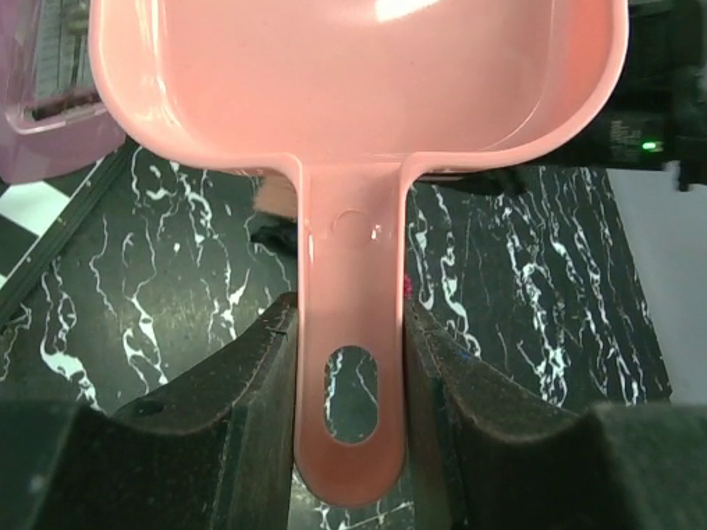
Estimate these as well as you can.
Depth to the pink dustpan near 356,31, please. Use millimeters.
158 millimeters
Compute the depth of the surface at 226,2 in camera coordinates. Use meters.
0.157 meters
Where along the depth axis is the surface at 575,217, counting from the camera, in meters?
0.778 meters
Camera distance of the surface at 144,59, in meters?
0.153 meters
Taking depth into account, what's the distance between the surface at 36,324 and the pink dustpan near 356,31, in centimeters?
33.9 centimeters
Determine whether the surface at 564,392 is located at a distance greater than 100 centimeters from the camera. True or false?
False
